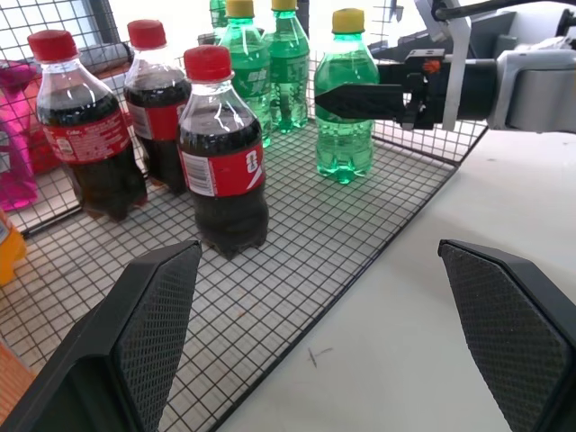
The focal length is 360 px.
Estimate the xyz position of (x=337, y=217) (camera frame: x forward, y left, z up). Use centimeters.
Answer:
(33.5, -4.7, 0.1)

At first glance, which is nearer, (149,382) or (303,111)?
(149,382)

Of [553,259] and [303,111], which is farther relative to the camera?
[303,111]

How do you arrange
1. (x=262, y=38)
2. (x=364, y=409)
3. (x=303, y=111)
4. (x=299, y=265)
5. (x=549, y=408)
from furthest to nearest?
(x=303, y=111)
(x=262, y=38)
(x=299, y=265)
(x=364, y=409)
(x=549, y=408)

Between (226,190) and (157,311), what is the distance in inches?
7.28

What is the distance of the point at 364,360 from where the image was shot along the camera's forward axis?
0.732ft

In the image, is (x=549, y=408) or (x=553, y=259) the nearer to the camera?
(x=549, y=408)

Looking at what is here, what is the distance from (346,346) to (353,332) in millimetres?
12

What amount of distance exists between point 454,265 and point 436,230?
9.31 inches

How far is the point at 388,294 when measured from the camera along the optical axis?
262 mm

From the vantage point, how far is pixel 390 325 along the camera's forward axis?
24.2 cm

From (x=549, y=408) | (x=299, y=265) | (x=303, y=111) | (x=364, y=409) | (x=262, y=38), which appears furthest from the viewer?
(x=303, y=111)

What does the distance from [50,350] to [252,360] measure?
0.136 metres

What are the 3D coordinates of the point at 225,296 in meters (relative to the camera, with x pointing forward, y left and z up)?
(0.266, 0.047, -0.059)

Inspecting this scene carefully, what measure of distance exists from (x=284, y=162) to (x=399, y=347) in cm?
25.2

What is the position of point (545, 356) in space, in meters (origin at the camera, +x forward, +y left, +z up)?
(0.061, -0.045, -0.024)

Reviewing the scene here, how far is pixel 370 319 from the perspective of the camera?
9.66 inches

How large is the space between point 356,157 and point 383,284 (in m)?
0.149

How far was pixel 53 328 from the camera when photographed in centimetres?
24.9

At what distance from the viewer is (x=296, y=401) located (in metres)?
0.205

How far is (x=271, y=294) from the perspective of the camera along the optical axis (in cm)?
26.6

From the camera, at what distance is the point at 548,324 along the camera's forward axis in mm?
62

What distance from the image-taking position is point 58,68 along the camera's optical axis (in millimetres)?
258
